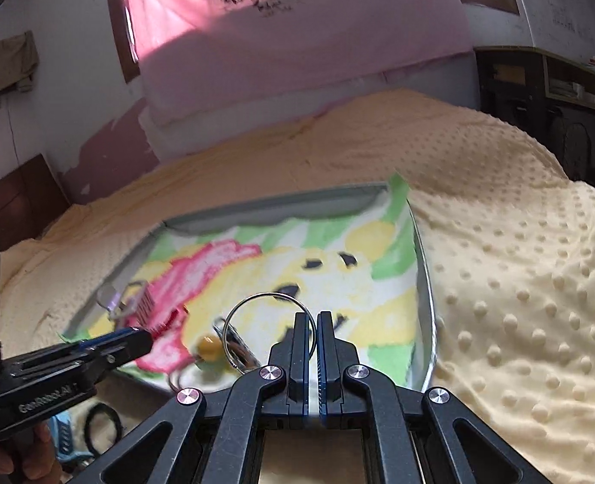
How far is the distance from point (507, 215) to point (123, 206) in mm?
1167

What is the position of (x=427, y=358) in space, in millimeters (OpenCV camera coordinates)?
(61, 54, 104)

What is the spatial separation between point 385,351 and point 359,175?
36.8 cm

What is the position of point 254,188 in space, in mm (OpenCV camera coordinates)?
(-101, -127, 611)

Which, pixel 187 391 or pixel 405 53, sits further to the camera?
pixel 405 53

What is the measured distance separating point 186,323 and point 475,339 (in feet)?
0.746

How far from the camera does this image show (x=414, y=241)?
0.605ft

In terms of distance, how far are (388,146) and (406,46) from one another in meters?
0.627

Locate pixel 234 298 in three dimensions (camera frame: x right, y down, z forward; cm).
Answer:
(-5.6, 5.0, 22.6)

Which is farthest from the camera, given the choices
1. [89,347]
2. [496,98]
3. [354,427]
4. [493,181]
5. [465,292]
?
[496,98]

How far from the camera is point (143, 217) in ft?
2.077

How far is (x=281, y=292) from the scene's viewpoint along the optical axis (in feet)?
0.707

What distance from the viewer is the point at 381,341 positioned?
14.8 centimetres

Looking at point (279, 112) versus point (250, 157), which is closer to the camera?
point (250, 157)

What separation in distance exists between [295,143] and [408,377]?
78.1 cm

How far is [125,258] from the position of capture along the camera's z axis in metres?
0.315

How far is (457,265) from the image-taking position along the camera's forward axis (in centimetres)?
16.6

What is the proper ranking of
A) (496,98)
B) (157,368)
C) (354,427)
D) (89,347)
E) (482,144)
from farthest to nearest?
1. (496,98)
2. (482,144)
3. (157,368)
4. (89,347)
5. (354,427)

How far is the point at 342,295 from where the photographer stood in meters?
0.196

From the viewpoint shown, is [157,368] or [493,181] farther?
[493,181]

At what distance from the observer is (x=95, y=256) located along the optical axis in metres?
0.421

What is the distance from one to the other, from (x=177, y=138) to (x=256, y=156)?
0.484 metres

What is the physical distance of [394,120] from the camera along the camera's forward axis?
52.3cm
